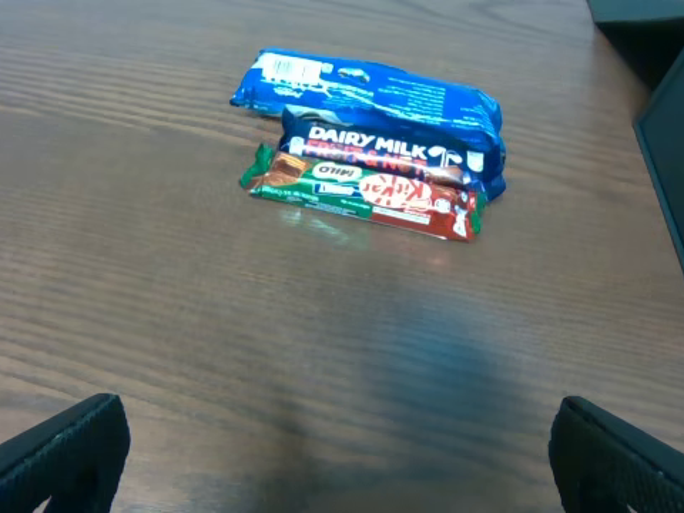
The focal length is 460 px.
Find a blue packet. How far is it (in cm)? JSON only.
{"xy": [349, 87], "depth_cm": 28.9}
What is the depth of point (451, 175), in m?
0.273
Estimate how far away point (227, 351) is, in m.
0.221
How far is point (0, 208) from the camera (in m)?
0.266
